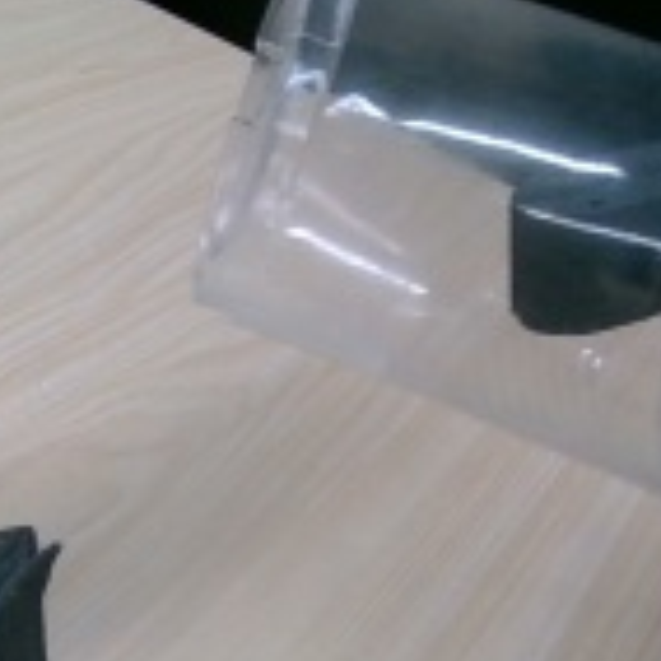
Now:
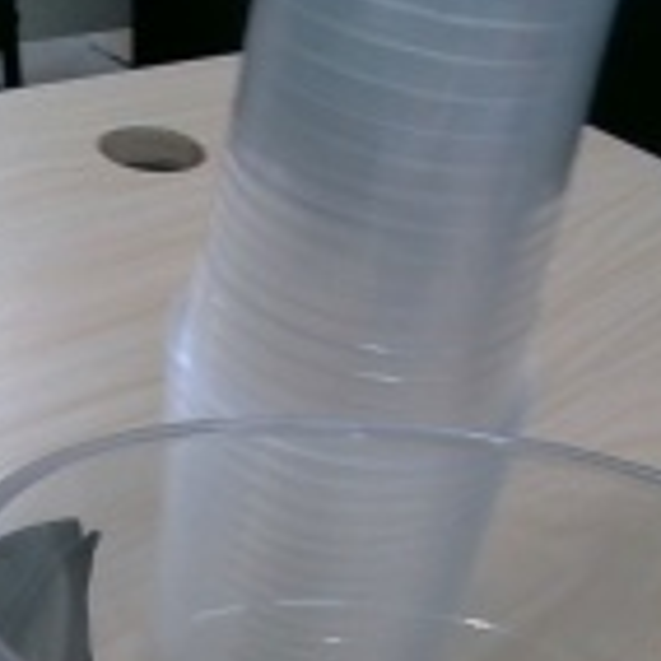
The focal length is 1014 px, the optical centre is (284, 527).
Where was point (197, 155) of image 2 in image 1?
out of view
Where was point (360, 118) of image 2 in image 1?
out of view
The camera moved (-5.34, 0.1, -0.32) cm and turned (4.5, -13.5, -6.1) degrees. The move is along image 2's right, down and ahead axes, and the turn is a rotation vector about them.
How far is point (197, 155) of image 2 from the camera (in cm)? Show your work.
Match in image 1: out of view, so can't triangulate
Estimated depth ≈ 46.5 cm
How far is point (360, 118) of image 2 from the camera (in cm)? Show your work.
Match in image 1: out of view, so can't triangulate
Estimated depth ≈ 14.4 cm
